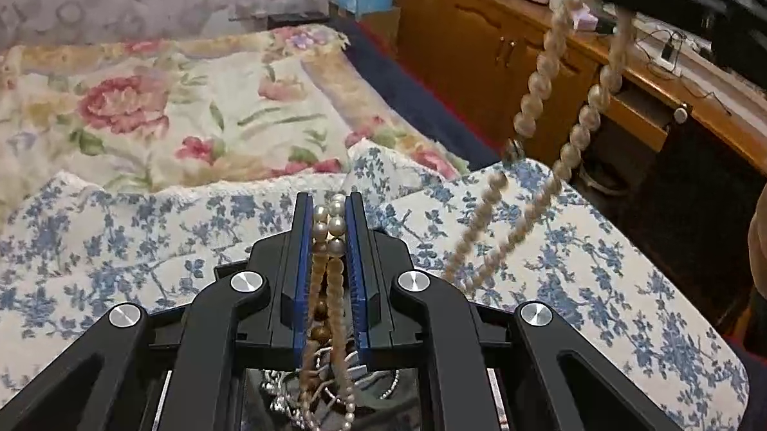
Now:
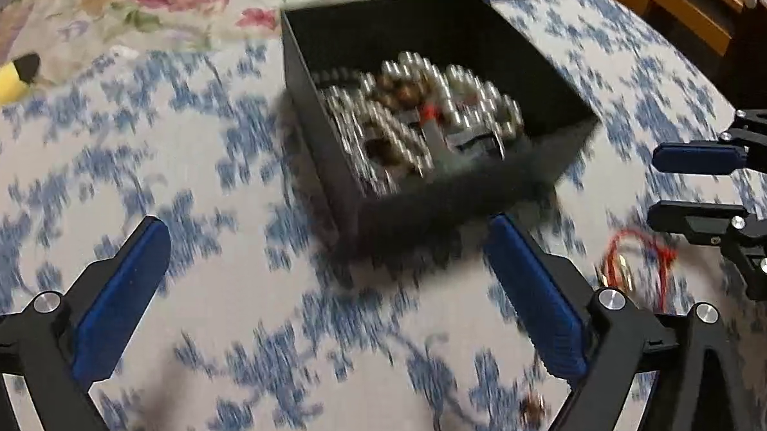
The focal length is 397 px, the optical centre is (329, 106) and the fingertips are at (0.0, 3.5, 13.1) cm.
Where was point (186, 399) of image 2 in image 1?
out of view
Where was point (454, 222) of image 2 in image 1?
[356, 430]
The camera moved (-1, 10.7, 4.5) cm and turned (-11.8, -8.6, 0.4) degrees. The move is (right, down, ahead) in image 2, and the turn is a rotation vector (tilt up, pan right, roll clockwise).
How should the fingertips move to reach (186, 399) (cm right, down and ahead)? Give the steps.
Match in image 1: out of view, so can't triangulate
Depth by eye ≈ 11.8 cm
Right of the camera ≈ -5.7 cm
Down from the camera ≈ 11.7 cm
From the fingertips = (right, down, depth) − fingertips = (-5.7, 11.7, 11.8) − (0.0, 3.5, 13.1) = (-5.7, 8.2, -1.3) cm
Between the fingers? no
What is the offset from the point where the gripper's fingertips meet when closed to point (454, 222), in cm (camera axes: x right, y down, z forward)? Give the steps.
Match in image 1: (356, 430)
Lens distortion: too large to triangulate
Depth by eye ≈ 17.2 cm
Right of the camera ≈ 5.8 cm
Down from the camera ≈ 5.4 cm
From the fingertips = (right, down, depth) − fingertips = (5.8, 5.4, 17.2) − (0.0, 3.5, 13.1) = (5.8, 1.9, 4.1) cm
Between the fingers? no
